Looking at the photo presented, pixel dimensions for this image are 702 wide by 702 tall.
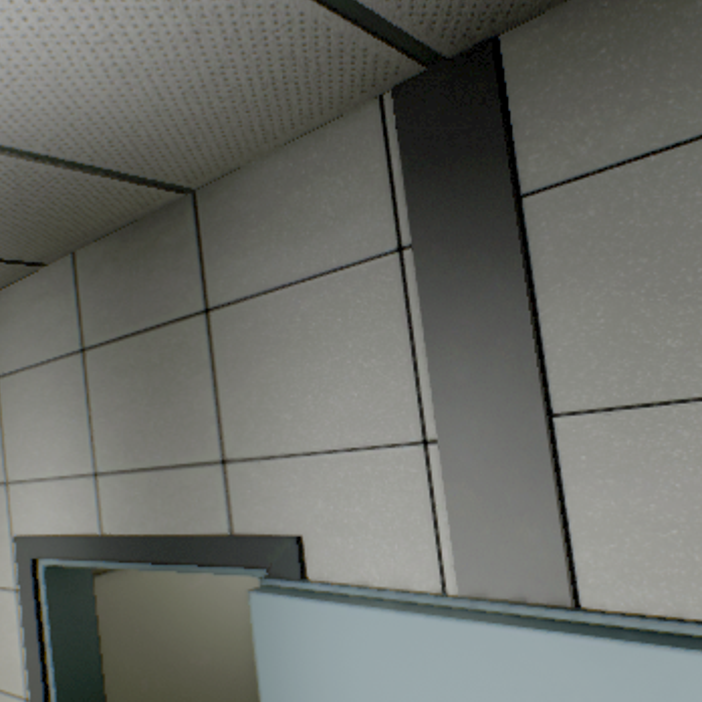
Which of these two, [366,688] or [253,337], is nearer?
[366,688]

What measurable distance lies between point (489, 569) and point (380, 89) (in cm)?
118

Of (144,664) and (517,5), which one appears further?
(144,664)

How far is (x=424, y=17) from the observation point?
134 centimetres

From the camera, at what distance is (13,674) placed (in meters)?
3.26

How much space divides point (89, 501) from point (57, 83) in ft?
5.66

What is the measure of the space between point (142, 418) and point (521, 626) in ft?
5.50

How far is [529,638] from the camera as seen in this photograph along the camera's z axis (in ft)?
3.88

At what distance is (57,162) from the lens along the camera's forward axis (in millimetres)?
1955

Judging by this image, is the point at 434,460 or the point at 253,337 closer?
the point at 434,460

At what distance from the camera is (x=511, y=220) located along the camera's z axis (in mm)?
1379

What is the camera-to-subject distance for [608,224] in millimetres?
1254

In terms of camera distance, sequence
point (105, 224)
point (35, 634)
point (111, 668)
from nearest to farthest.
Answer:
point (105, 224) → point (35, 634) → point (111, 668)

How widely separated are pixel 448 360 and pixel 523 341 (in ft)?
0.66

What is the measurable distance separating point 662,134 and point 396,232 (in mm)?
681

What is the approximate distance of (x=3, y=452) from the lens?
10.8 ft

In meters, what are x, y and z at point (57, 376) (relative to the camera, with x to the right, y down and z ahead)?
(-1.17, 0.11, 2.91)

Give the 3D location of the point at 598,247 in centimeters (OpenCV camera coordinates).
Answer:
(51, -21, 127)

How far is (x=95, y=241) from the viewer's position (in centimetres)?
267

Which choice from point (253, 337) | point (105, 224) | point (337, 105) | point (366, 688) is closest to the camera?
point (366, 688)

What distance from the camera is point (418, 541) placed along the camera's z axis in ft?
5.25

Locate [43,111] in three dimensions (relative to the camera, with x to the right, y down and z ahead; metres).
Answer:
(-0.68, -0.55, 1.65)

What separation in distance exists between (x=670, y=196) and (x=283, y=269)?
3.66 feet
